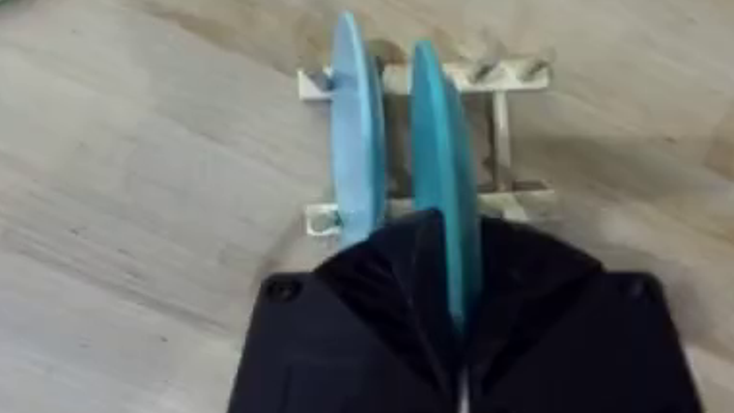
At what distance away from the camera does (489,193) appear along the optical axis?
1.173ft

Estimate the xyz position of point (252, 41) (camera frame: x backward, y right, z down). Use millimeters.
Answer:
(-368, -58, -85)

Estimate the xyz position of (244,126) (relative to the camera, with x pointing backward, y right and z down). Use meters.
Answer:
(-0.371, -0.062, -0.041)

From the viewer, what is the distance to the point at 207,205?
373 millimetres

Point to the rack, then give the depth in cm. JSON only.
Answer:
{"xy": [505, 78], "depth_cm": 35.0}

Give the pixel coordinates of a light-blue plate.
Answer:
(354, 130)

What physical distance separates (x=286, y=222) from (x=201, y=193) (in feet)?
0.148

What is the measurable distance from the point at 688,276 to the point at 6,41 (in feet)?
1.218

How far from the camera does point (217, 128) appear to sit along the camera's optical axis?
371 millimetres

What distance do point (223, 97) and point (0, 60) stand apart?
10.9 centimetres

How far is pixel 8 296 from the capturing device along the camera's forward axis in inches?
14.92

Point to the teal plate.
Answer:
[437, 159]

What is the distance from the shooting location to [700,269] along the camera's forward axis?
1.199 feet

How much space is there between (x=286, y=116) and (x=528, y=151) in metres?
0.127

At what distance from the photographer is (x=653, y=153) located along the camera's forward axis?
36.3cm

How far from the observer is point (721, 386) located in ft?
1.208

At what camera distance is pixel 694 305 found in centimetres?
36.6
